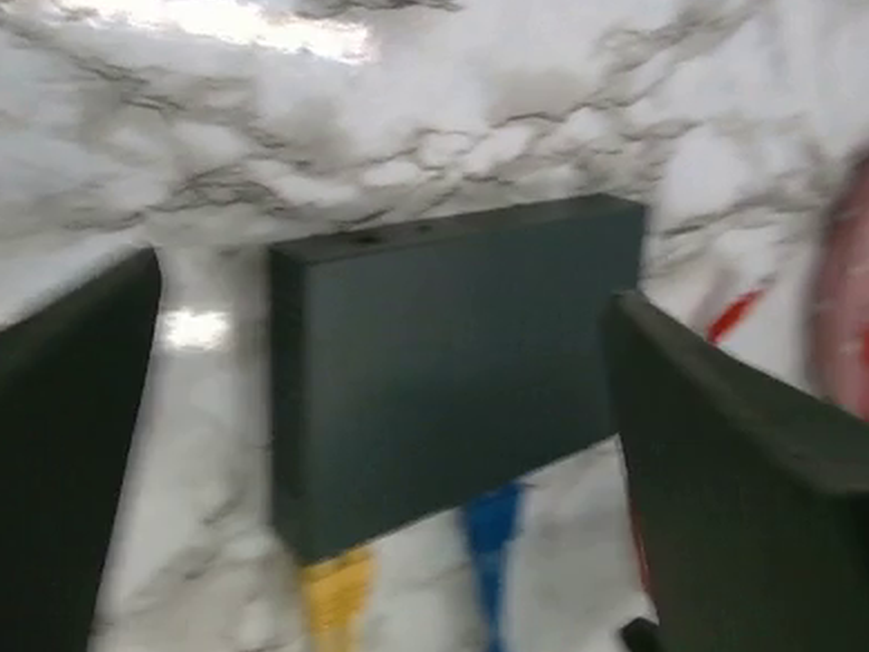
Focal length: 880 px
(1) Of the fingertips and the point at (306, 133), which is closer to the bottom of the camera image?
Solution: The fingertips are nearer the bottom of the camera image than the point at (306, 133).
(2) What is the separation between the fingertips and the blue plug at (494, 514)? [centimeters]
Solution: Close to 21.8 cm.
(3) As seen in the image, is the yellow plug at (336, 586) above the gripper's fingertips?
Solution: No.
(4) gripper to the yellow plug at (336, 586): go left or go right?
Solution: Left, no doubt.
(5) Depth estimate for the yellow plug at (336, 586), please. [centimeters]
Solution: Looks like 29.1 cm.
